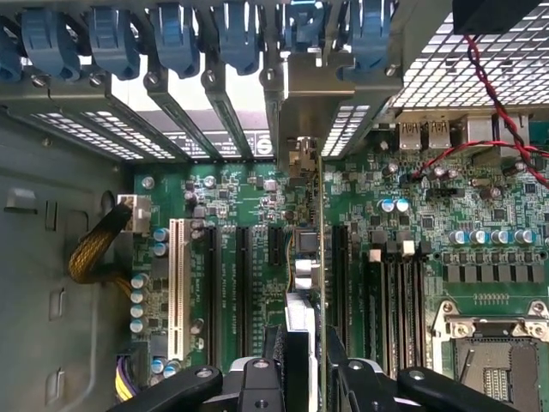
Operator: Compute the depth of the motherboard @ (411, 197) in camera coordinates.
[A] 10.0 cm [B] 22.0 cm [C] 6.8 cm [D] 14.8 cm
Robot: B
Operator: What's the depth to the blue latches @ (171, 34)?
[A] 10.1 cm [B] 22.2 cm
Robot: A
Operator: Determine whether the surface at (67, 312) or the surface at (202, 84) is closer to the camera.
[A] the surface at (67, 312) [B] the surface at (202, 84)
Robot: B
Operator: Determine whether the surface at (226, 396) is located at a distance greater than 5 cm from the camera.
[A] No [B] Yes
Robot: B
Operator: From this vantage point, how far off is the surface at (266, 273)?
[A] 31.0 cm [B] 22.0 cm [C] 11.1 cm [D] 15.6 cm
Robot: B
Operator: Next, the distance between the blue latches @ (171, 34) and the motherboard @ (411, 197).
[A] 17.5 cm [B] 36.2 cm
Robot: A
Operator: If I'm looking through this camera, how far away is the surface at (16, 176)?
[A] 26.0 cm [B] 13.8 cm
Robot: B
